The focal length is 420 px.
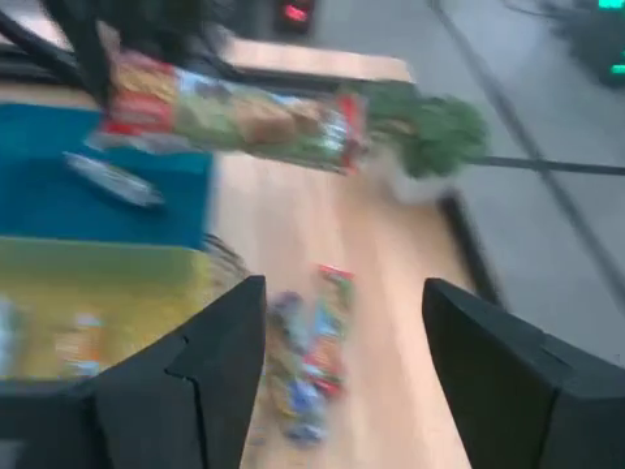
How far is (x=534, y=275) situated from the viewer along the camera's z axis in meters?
1.672

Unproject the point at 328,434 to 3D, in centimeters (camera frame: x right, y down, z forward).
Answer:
(1.3, 16.7, 35.1)

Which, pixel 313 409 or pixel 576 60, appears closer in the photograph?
pixel 313 409

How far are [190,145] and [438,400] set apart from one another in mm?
330

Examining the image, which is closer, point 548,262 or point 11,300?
point 11,300

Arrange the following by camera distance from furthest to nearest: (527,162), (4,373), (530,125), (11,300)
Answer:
(530,125) → (527,162) → (11,300) → (4,373)

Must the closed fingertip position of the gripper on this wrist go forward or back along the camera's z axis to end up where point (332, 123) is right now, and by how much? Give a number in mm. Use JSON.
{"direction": "forward", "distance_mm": 85}

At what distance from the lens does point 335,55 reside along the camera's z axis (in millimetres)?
749

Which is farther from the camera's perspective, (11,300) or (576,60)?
(576,60)

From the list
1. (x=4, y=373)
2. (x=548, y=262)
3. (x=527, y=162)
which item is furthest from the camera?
(x=527, y=162)

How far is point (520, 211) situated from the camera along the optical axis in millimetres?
1894

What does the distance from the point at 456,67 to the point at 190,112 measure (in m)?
2.845

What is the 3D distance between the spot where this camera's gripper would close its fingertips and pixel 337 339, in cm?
29.1

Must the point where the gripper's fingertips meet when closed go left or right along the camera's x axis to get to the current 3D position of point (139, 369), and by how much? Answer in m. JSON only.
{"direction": "left", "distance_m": 0.034}

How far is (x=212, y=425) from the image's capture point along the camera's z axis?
0.219 ft

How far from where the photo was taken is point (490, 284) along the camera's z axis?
1.531 ft

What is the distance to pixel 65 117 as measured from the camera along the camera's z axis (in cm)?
45.1

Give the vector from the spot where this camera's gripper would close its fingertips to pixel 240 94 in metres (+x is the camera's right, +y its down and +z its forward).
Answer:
(-0.040, -0.078, 0.068)

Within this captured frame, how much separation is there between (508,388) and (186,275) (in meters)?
0.338

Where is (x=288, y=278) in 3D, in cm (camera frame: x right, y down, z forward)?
(-2.6, 4.6, 44.3)

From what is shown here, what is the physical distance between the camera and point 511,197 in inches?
76.64

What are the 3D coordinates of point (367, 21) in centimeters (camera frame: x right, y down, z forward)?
(37.4, -144.5, 284.7)

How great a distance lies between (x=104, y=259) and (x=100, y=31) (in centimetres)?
23.1

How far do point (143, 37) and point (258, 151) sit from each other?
67 millimetres

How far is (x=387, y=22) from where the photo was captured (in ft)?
9.498

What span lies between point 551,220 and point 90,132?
1946 mm

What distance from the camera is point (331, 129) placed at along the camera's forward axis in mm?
194
